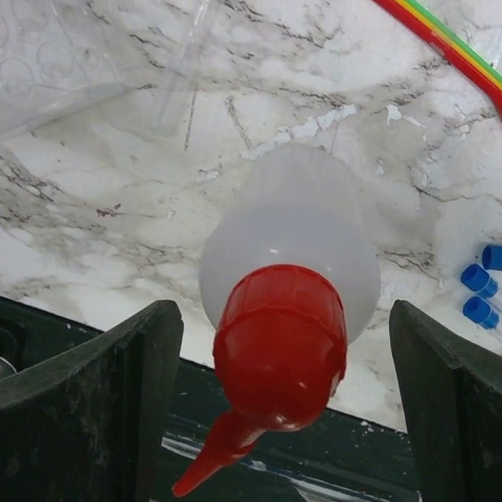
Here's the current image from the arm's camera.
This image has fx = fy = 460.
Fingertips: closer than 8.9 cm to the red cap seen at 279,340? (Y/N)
Y
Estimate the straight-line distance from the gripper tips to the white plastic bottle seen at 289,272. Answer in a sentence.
The separation between the fingertips and the white plastic bottle seen at 289,272 measures 0.035 m.
